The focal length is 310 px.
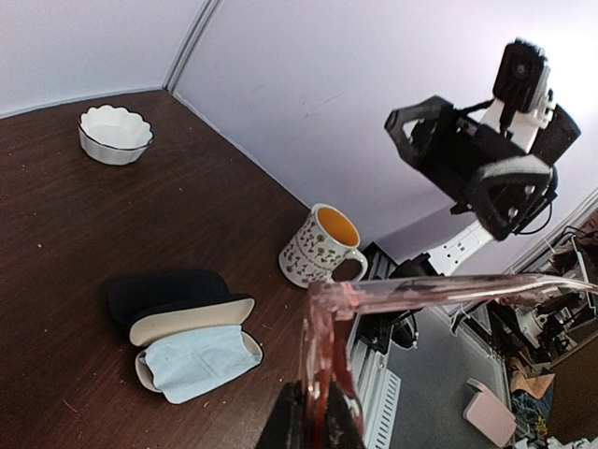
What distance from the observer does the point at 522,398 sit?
0.813 metres

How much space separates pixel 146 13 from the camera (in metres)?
0.504

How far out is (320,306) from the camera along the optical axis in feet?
0.274

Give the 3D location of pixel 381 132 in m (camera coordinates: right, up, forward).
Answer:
(0.168, 0.229, 0.672)

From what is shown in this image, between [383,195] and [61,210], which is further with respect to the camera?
[383,195]

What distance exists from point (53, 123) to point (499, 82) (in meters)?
0.644

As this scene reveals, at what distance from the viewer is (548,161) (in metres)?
0.241

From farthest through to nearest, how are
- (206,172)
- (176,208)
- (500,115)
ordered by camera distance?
(206,172) → (176,208) → (500,115)

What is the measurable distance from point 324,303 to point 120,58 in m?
0.742

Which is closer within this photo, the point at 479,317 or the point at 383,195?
the point at 383,195

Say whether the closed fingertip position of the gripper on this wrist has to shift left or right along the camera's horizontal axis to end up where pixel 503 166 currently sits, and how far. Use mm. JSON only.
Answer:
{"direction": "right", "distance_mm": 116}

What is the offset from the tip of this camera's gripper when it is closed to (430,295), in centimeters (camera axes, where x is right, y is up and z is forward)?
(3.9, 3.3, 0.2)

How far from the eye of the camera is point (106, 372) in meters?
0.259

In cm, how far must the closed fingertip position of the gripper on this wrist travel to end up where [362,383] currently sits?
41.4

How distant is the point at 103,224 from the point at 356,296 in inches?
16.16

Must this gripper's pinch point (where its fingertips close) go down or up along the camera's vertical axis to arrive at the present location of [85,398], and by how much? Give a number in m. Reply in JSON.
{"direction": "down", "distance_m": 0.107}

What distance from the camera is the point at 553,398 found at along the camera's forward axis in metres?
1.854

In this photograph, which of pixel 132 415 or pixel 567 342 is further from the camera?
pixel 567 342

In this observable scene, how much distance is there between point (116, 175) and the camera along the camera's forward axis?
441 millimetres

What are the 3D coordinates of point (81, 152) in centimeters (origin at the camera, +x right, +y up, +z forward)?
(-37.7, 13.7, 42.2)

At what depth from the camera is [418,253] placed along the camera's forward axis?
76.4 centimetres

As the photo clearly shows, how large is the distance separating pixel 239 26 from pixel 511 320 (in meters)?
1.416

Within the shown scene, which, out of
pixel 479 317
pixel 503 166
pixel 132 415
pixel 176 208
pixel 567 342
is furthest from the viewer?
pixel 567 342

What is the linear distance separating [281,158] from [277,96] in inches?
6.11

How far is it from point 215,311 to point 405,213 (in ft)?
1.774

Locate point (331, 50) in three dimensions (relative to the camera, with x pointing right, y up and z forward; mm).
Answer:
(55, 415, 627)

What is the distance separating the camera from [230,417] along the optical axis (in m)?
0.308
